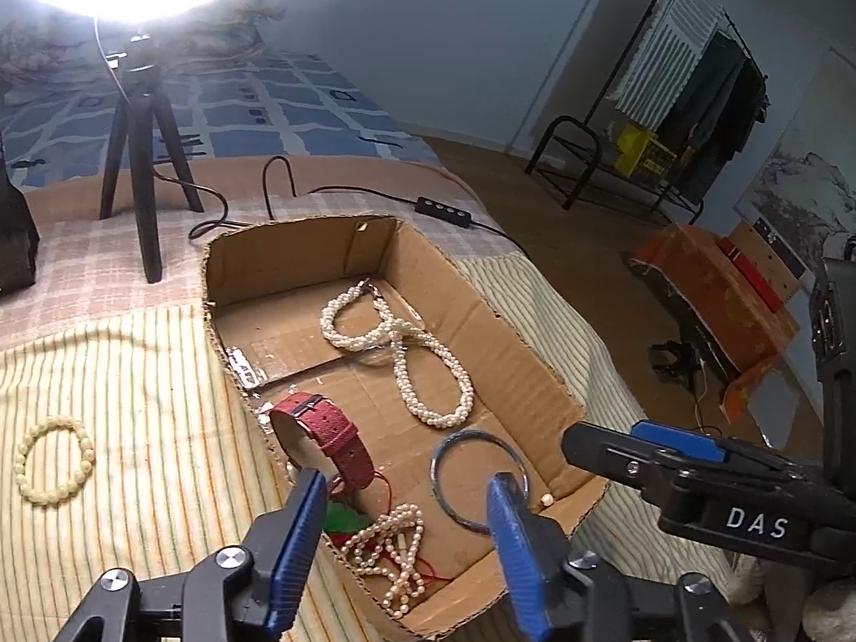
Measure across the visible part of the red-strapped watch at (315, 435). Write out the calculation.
Real span ≈ 6.0 cm
Opposite edges: (281, 401), (366, 486)
Apparent span = √((366 − 281)² + (486 − 401)²) = 120 px
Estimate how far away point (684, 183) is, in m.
1.840
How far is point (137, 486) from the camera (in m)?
0.190
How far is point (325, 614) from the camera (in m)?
0.185
